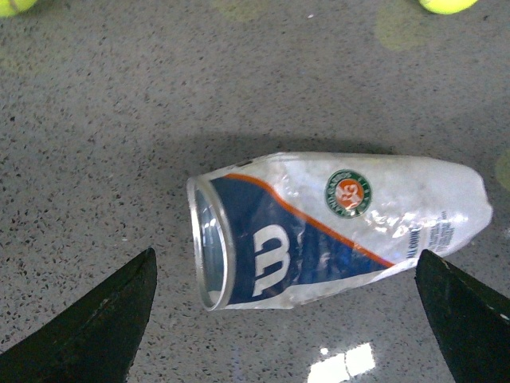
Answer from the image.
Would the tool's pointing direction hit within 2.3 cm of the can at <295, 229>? no
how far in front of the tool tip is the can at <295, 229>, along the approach Around 64 mm forward.
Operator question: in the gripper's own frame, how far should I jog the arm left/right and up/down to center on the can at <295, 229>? The gripper should go 13 mm right and 33 mm down.
